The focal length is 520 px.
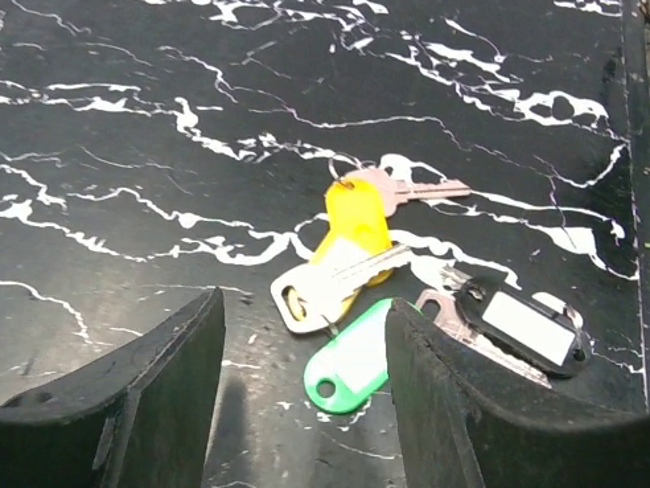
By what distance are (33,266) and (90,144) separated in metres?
0.06

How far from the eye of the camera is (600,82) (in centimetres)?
26.4

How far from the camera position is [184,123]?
234mm

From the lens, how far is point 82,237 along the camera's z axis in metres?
0.20

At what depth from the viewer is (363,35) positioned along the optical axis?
275 mm

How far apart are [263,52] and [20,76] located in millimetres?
120

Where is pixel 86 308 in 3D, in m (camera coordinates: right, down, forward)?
(-0.086, 0.023, 0.183)

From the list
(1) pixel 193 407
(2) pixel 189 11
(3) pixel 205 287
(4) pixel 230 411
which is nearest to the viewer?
(1) pixel 193 407

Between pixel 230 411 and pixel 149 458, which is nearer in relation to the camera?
pixel 149 458

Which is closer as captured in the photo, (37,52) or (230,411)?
(230,411)

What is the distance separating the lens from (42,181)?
0.695ft

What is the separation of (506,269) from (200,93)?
0.16 m

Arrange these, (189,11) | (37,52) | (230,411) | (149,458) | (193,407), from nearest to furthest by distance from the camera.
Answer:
1. (149,458)
2. (193,407)
3. (230,411)
4. (37,52)
5. (189,11)

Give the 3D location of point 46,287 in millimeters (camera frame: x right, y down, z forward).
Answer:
(-103, 16, 186)

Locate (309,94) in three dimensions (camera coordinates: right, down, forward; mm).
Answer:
(-7, -72, 248)

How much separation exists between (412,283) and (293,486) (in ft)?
0.27

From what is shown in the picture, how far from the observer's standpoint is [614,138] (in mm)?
243

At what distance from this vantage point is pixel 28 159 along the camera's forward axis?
21.8cm

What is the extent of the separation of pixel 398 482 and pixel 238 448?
50 millimetres

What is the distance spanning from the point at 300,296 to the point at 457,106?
0.13 metres

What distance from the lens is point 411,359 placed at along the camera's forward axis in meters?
0.11

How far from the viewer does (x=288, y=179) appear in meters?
0.22

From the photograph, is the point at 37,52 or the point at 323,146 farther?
the point at 37,52
